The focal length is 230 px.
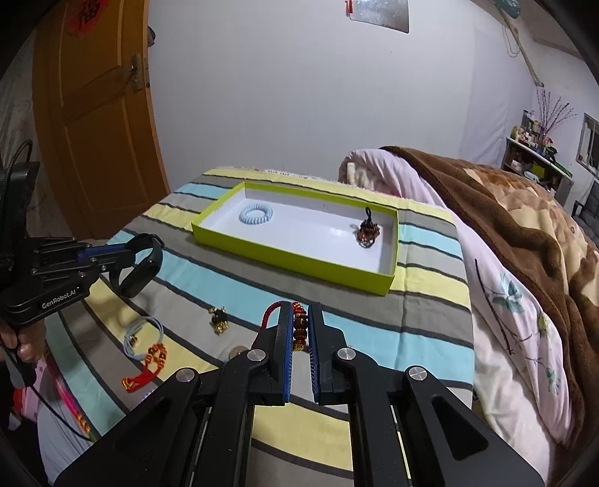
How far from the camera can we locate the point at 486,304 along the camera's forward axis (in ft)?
1.031

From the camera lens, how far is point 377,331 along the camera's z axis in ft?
0.720

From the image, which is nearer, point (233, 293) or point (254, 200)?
point (233, 293)

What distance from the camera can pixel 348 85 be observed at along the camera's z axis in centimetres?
105.0

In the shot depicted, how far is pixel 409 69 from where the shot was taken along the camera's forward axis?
0.969 metres

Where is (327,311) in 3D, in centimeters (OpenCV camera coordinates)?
(3.1, 6.4, 24.0)

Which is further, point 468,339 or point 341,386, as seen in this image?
point 468,339

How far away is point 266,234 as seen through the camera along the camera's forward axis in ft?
1.110

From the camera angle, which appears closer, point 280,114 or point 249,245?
point 249,245

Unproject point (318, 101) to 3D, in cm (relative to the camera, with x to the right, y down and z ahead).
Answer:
(11.3, -85.2, 110.5)

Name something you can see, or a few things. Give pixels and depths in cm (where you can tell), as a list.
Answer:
- blue coil tie (257,214)
- red beaded bracelet (300,328)
- beaded charm (369,229): 32.1 cm
- green tray (285,257): 26.9 cm

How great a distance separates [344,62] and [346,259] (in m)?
1.272

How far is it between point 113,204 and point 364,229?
53.97 inches

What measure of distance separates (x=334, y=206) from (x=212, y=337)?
10.71 inches

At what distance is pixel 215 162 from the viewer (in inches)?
49.91

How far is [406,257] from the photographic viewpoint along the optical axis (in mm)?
302

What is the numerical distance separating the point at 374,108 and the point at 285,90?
54.7 cm

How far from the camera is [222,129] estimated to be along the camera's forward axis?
1148 mm
